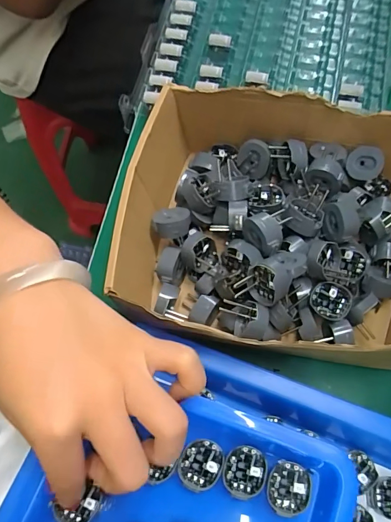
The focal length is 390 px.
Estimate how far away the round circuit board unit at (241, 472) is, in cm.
22.6
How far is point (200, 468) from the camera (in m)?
0.23
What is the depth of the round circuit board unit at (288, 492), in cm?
22.4
